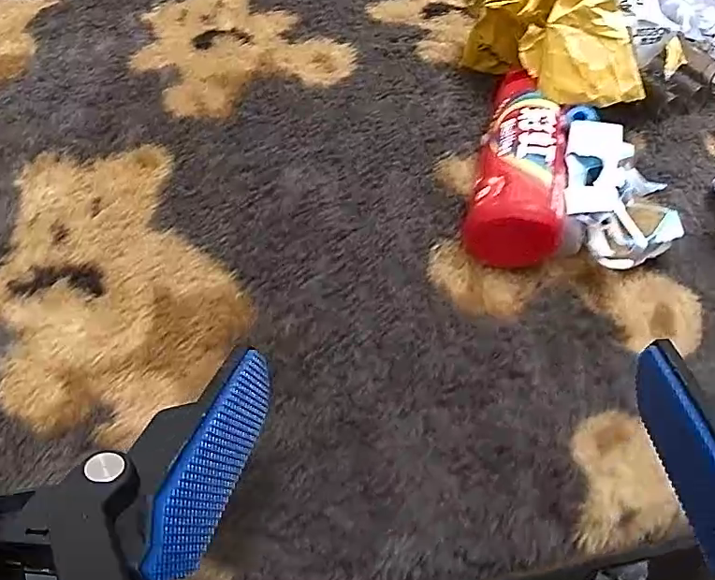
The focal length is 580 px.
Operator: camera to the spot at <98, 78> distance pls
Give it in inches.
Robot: Approx. 10.3in
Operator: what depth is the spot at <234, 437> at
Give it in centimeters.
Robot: Approx. 10.8cm
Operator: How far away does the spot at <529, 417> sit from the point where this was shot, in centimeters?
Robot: Approx. 16.5cm
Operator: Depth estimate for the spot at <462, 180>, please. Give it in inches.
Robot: Approx. 8.6in
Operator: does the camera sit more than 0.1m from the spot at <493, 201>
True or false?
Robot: True
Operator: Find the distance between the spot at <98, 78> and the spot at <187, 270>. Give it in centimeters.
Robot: Approx. 13.9cm
